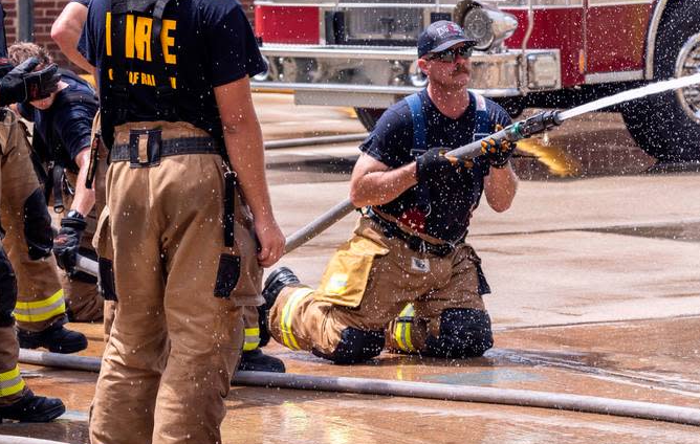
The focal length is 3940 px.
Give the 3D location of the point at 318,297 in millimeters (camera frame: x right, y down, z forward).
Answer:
(-119, 283, 14675)

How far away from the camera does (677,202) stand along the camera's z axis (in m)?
22.7

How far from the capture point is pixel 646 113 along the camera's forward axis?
2608cm

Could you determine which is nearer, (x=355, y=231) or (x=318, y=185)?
(x=355, y=231)

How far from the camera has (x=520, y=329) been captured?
15764mm

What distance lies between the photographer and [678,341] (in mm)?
15067

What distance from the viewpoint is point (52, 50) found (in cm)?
3743

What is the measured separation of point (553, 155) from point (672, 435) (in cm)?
1540

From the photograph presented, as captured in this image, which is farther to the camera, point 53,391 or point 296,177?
point 296,177

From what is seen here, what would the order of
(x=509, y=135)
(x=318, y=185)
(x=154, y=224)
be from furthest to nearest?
(x=318, y=185) > (x=509, y=135) > (x=154, y=224)

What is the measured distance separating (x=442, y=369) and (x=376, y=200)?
25.6 inches

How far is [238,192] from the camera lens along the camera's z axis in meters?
10.3

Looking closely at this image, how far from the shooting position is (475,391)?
12542 mm

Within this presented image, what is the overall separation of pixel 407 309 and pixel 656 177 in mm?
10581

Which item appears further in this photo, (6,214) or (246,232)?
(6,214)

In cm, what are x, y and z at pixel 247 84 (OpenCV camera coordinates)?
(-26, -36, 1021)

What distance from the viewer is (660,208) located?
22.2 m

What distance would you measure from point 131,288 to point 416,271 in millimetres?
4092

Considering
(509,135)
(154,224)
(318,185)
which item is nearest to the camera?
(154,224)

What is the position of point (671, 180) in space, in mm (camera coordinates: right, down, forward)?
(2008, -259, 24663)

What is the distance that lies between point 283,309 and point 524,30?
9.65 metres

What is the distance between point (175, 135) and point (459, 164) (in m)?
3.27

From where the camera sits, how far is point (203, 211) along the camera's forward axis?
1019 cm
